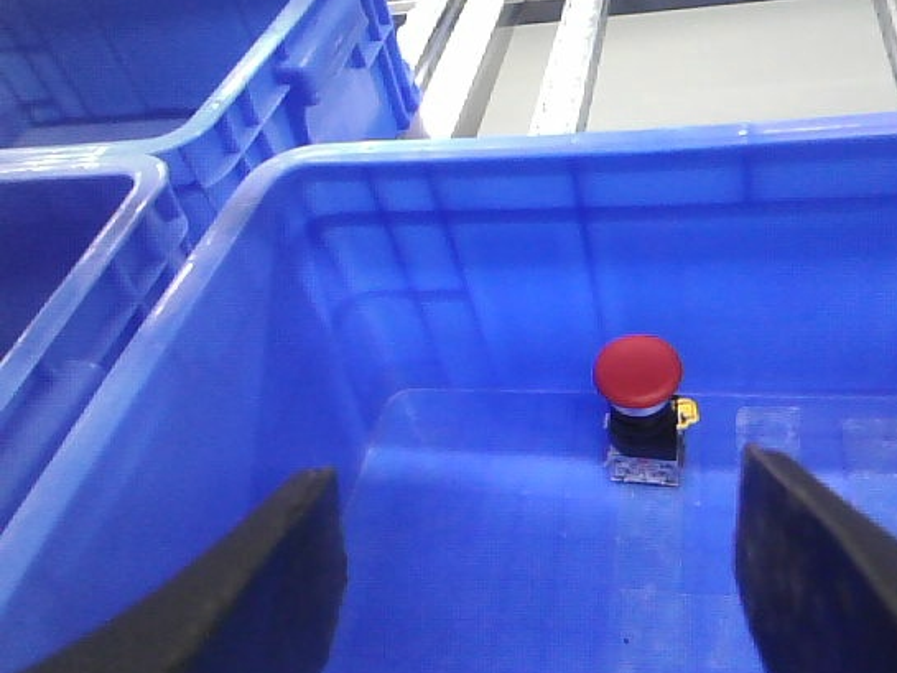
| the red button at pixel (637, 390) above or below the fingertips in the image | above |
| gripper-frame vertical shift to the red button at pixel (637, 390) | down: 0.081 m |
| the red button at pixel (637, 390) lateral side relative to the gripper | right |
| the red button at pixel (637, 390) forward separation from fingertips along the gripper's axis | 0.198 m |
